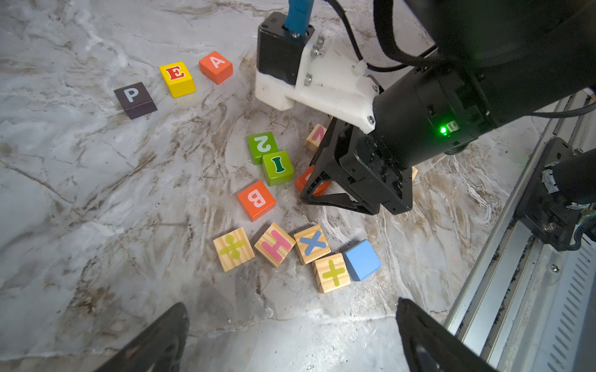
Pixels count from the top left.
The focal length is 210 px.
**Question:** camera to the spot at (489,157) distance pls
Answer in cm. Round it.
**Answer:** approximately 33cm

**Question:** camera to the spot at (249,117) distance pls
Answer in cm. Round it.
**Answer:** approximately 27cm

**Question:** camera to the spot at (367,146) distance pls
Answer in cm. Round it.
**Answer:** approximately 14cm

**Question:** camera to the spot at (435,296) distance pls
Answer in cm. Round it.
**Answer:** approximately 23cm

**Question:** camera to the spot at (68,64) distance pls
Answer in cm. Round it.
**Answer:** approximately 24cm

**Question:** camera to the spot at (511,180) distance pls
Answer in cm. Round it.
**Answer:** approximately 32cm

